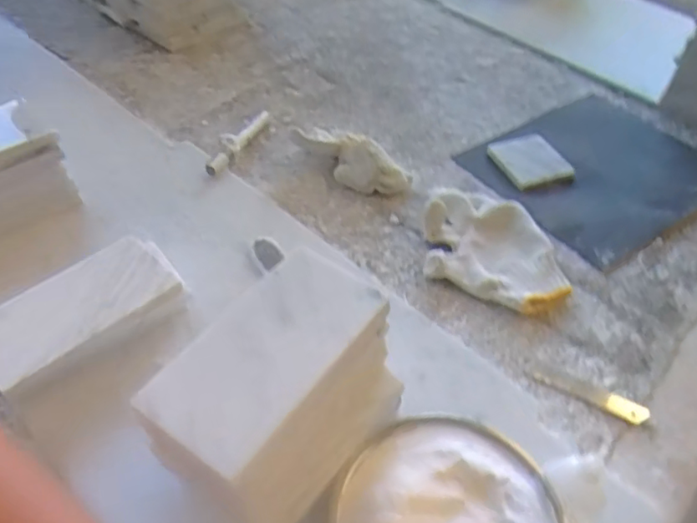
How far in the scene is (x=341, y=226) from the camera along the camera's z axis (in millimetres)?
619

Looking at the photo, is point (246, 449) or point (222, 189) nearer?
point (246, 449)

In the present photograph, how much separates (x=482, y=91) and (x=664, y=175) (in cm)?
26.1

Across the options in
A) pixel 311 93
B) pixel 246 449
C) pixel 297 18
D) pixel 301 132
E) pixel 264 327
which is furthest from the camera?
pixel 297 18

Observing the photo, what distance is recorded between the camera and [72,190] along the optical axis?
58.3cm

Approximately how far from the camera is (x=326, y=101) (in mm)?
775

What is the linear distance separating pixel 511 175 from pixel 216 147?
0.348 metres

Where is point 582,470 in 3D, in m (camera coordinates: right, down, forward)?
(0.149, 0.134, 0.373)

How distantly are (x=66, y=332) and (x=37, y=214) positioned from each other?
17.8 centimetres

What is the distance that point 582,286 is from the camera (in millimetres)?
582

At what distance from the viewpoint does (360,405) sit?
0.396 meters

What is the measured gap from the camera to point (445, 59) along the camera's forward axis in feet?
2.847

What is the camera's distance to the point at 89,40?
2.681 feet

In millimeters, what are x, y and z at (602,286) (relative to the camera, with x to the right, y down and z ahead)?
(255, 25, 585)

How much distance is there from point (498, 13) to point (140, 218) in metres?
0.771

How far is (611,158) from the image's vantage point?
70.3 centimetres

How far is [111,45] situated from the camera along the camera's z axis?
2.664 feet

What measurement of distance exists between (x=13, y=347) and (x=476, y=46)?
756mm

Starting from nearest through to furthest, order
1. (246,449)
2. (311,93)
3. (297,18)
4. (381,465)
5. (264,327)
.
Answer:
(246,449) → (264,327) → (381,465) → (311,93) → (297,18)

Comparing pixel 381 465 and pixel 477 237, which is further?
pixel 477 237

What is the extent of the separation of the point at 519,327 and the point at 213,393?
0.320 m

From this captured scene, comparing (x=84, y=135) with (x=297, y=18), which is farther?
(x=297, y=18)

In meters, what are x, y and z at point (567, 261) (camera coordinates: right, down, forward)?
(0.224, 0.000, 0.598)
